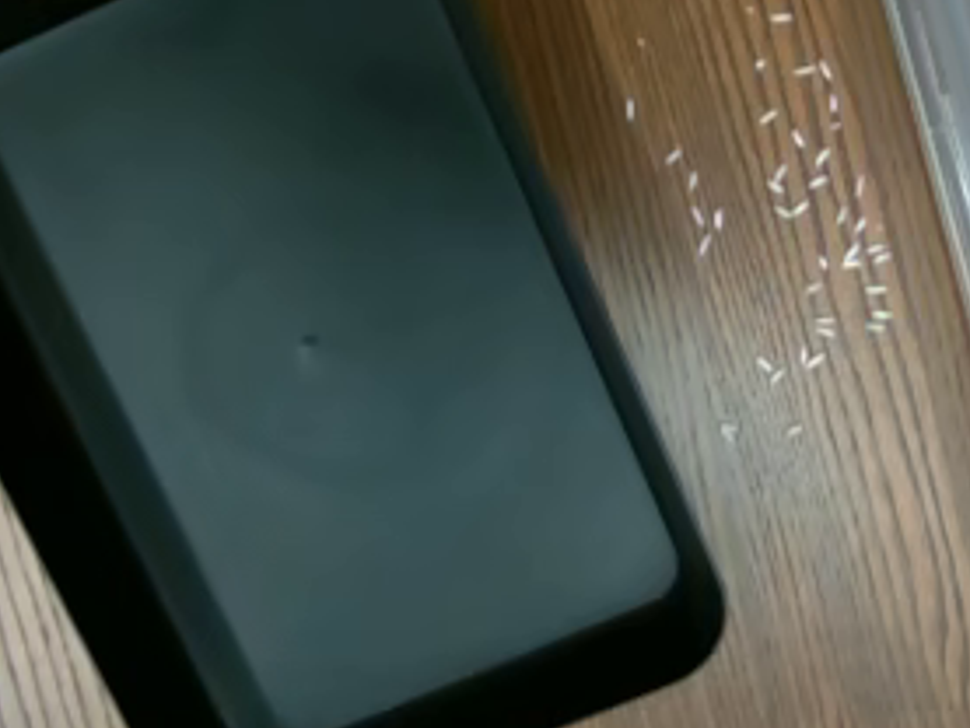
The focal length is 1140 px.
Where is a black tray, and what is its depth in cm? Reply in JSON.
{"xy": [204, 197], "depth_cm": 36.5}
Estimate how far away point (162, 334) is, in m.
0.372
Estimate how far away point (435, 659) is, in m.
0.387
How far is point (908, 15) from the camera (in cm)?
35.2
